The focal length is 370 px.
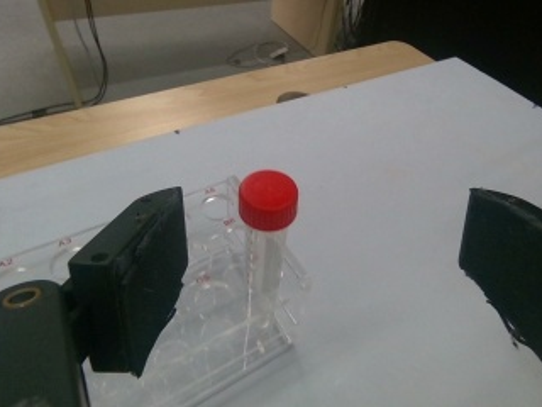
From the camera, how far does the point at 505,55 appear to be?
3.017ft

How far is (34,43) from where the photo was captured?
182.5 centimetres

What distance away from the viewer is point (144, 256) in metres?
0.075

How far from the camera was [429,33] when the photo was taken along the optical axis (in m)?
1.118

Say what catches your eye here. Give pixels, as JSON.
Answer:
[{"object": "red-capped clear plastic tube", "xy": [266, 229]}, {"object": "clear acrylic rack", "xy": [207, 312]}]

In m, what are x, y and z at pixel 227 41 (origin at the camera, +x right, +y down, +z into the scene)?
(-0.230, -0.872, 1.988)

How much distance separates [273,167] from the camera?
1.059 feet

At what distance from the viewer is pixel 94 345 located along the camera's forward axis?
0.071 m

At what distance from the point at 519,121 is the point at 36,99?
1.694 metres

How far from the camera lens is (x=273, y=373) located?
8.19 inches

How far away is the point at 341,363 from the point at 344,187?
14.7cm

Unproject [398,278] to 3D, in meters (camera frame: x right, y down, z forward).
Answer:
(0.090, 0.053, 0.255)

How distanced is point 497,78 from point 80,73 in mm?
1588

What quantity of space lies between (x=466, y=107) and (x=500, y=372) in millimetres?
300

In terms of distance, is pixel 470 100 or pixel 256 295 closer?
pixel 256 295

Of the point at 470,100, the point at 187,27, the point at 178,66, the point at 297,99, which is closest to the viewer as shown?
the point at 297,99

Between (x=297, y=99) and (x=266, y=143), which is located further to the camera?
(x=297, y=99)

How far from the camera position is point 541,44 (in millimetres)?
838
